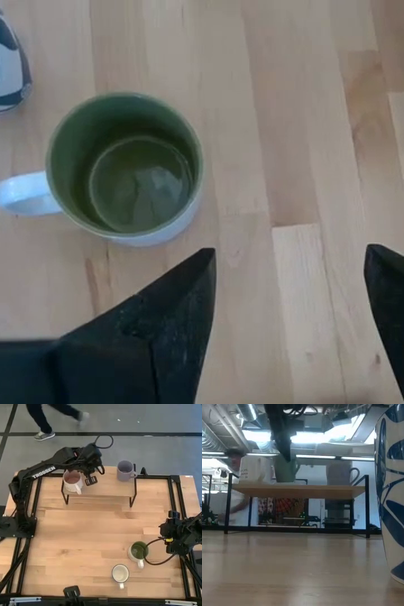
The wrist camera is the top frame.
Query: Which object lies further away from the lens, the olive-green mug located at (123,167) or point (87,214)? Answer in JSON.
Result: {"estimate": "olive-green mug located at (123,167)"}
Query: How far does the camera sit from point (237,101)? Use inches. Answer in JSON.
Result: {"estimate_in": 13.5}
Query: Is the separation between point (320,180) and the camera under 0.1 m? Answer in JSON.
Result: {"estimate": false}
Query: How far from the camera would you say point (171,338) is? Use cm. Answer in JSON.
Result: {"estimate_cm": 6.7}
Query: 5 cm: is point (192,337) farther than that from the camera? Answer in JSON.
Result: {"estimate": true}
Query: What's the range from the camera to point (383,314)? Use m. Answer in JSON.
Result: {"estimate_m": 0.087}
